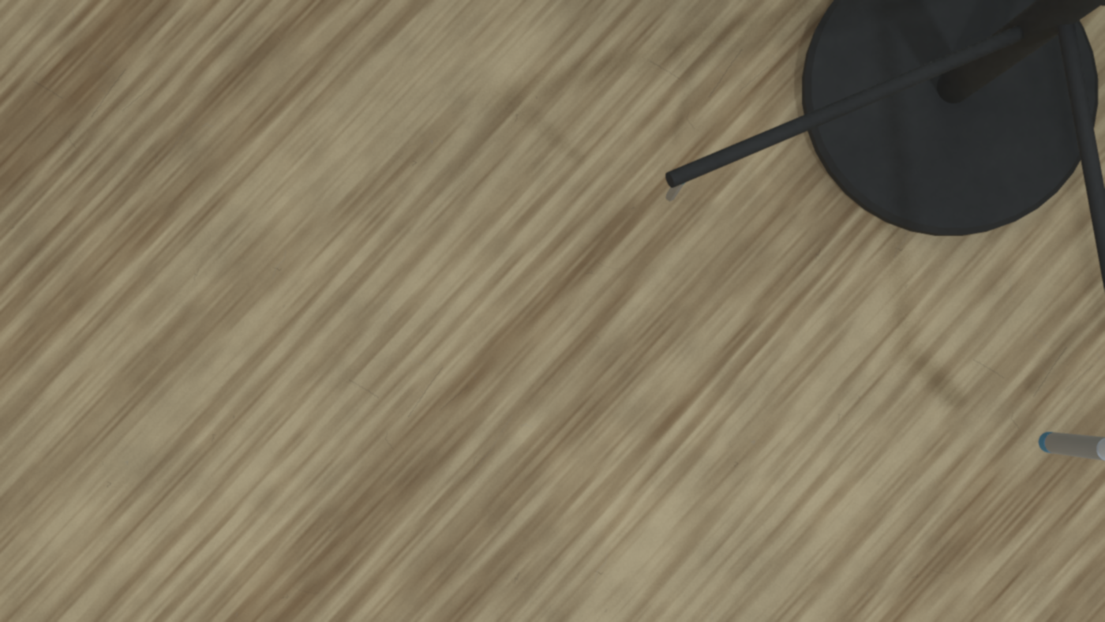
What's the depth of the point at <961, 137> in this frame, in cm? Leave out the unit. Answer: 67.3
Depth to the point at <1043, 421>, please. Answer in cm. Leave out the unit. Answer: 67.9
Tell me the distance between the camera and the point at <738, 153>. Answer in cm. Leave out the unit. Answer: 51.3
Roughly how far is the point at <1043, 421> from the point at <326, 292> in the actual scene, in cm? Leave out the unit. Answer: 37.8
